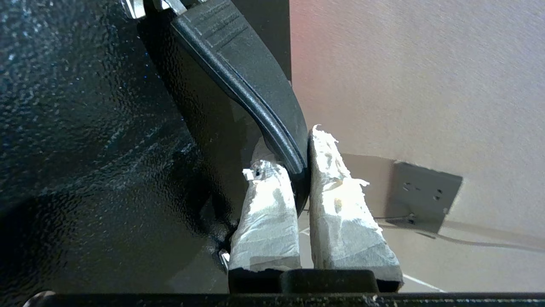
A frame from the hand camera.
Query: Estimate the extra distance from the camera to the wall socket at (426, 188) compared with the spot at pixel (117, 26).
Result: 13.6 inches
Query: What is the depth separation between the spot at pixel (119, 101) and the spot at pixel (427, 61), the farther of the two?
Result: 8.3 inches
Query: Need depth of the spot at pixel (357, 201) from the camera.
Result: 3.5 inches
Query: What's the spatial distance between the spot at pixel (117, 26) and the wall socket at (426, 188)?
Result: 18.2 inches
Query: how far away is the spot at pixel (351, 18) from the spot at pixel (119, 101)
Result: 11.5 inches
